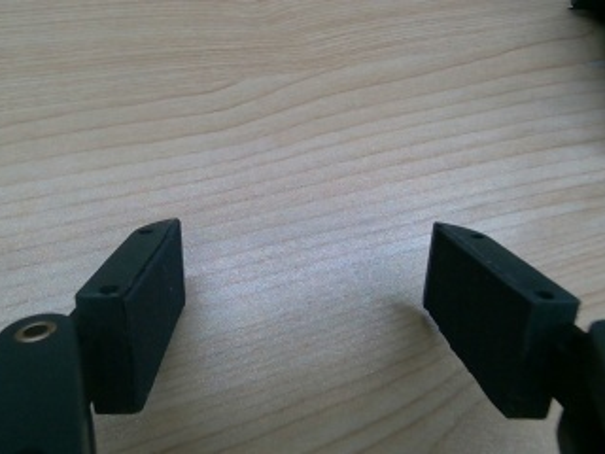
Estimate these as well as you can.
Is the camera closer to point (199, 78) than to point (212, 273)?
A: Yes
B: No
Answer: B: No
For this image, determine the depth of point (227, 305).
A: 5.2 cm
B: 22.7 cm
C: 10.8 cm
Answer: C: 10.8 cm
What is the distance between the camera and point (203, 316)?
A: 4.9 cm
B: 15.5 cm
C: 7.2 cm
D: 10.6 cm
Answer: D: 10.6 cm
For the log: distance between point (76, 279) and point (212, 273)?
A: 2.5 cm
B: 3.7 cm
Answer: B: 3.7 cm
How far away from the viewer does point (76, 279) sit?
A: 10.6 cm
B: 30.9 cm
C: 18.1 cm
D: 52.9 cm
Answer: A: 10.6 cm
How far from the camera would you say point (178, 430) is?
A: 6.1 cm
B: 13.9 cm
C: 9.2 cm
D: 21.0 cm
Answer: C: 9.2 cm
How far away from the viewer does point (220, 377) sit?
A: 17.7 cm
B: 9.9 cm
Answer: B: 9.9 cm
